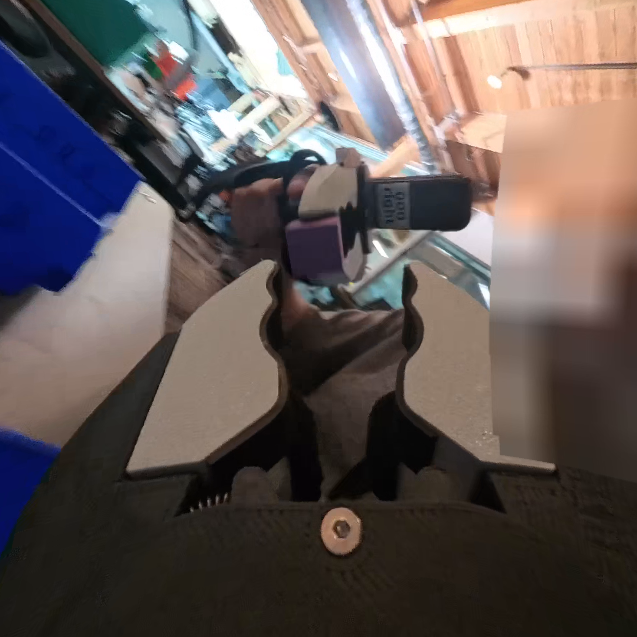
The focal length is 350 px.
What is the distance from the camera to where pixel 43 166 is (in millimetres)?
414

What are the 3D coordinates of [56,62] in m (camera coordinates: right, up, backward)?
(-1.664, 1.655, -2.242)

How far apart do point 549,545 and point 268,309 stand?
7.8 centimetres

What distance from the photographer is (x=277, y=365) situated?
0.083 metres

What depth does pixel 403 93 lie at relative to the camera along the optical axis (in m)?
3.610

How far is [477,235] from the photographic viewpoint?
13.701 feet

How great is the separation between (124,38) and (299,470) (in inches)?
78.24

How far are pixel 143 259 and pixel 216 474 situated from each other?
556mm

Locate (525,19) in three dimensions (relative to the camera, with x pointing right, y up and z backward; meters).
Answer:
(1.511, 2.180, -2.245)

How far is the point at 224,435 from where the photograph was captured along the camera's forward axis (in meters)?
0.070

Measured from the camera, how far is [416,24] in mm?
3241

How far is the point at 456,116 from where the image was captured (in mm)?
3656

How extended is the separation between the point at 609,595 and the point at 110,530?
0.069 metres

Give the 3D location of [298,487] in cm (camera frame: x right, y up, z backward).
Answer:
(-1.6, -15.7, -35.0)

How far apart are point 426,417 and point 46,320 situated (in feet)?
1.187

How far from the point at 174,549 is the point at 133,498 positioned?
15 mm

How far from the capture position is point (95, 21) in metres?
1.453

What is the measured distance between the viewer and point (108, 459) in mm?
68
